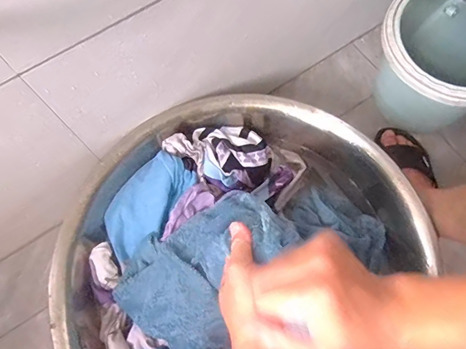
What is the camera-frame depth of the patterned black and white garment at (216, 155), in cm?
66.4
